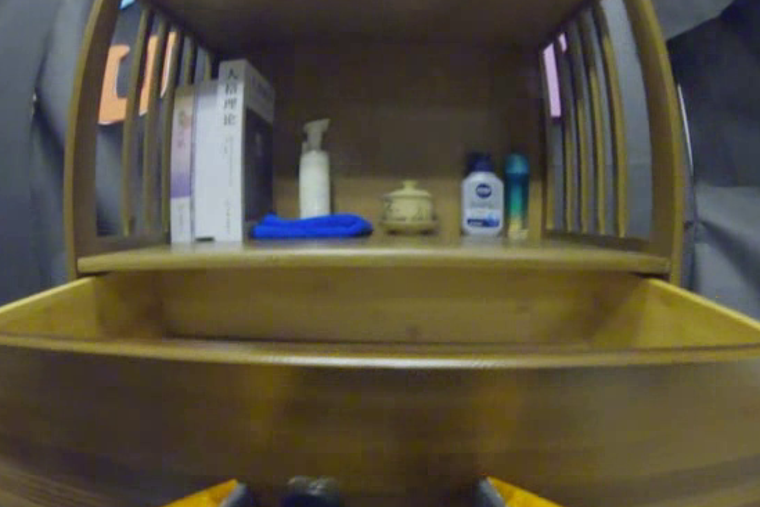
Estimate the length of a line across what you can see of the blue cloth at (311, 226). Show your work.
Actual size ≈ 14.6 cm
Endpoints: (255, 226), (371, 226)
Size in the image = 371 - 255 = 116 px
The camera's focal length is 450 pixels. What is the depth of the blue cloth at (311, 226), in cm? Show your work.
Depth = focal length · actual size / size in the image = 450 · 14.6 / 116 = 56.6 cm
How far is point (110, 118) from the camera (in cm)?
92.6
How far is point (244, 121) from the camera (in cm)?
49.4
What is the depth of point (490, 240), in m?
0.534
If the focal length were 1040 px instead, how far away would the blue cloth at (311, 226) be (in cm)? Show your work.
Depth = focal length · actual size / size in the image = 1040 · 14.6 / 116 = 130.9 cm
